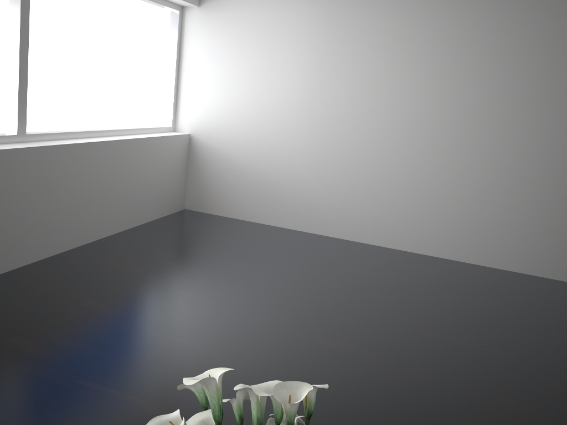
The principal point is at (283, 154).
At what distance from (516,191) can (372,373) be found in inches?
102

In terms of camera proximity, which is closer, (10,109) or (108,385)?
(108,385)

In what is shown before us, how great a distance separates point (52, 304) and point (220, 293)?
1056 mm

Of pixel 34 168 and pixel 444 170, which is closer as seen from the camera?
pixel 34 168

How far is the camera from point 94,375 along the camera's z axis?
2.32 meters

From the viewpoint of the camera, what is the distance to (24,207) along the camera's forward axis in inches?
137

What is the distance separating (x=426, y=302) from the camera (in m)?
3.55

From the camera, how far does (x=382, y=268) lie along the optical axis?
4.21 metres

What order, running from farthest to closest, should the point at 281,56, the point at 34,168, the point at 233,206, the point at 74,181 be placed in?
the point at 233,206 > the point at 281,56 > the point at 74,181 > the point at 34,168

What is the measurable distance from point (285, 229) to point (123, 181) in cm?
172

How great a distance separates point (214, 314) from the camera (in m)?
3.06

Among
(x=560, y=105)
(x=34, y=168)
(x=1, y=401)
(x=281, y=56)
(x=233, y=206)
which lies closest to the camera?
(x=1, y=401)

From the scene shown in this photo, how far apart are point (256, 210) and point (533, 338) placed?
293 centimetres

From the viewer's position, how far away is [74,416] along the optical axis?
202 cm

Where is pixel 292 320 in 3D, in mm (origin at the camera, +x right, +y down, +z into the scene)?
(58, 1050, 3079)

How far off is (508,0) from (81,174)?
3.93 metres

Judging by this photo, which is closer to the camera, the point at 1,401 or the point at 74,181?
the point at 1,401

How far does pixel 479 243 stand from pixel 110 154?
3444mm

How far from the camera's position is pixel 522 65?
4.28 m

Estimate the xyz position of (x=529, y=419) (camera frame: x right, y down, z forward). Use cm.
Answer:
(115, 125, 229)

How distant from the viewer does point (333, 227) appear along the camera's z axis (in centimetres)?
500

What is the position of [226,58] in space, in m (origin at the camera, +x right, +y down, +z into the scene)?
(-0.61, -1.03, 5.26)

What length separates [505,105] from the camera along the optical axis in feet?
14.3
